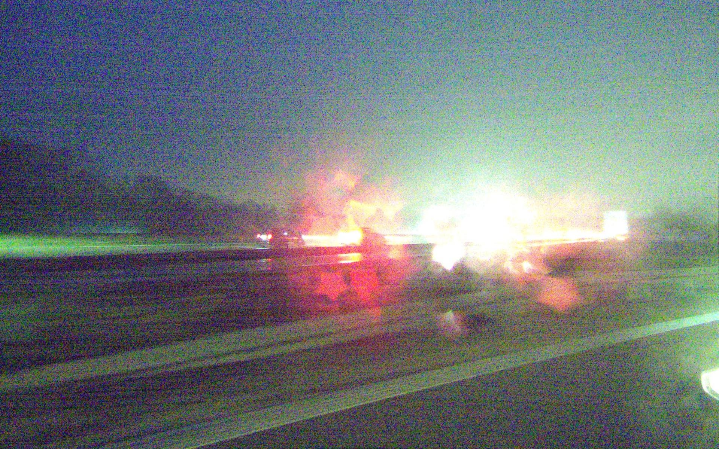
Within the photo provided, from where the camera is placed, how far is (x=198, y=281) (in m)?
9.59

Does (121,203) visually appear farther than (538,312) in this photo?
Yes

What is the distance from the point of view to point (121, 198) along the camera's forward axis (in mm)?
49495

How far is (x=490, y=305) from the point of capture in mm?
5337

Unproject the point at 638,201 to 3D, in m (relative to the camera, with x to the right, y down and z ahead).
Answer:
(58.97, -5.18, 78.67)

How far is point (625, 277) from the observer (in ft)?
23.3

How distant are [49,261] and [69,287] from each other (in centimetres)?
97

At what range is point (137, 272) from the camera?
35.8 feet

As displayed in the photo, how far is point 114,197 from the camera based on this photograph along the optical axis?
1930 inches

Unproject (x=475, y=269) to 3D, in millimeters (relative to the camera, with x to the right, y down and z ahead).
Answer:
(4292, 1550, 13998)

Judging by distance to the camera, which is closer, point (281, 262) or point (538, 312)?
point (538, 312)

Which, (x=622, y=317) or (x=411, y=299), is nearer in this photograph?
(x=622, y=317)

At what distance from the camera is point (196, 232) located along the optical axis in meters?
29.8

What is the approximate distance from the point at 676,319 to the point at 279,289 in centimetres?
773

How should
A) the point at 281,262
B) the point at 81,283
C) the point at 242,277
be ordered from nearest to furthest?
the point at 81,283, the point at 242,277, the point at 281,262

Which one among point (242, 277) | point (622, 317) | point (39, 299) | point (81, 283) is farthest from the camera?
point (242, 277)

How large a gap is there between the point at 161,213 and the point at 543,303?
5899 centimetres

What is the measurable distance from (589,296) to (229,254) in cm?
957

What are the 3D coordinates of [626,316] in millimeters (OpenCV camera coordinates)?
(4397, 1429, 6130)

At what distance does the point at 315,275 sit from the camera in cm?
1111

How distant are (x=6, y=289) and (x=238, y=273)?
4926mm

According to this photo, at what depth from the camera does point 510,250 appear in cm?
2554

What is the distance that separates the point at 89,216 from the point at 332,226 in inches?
1500
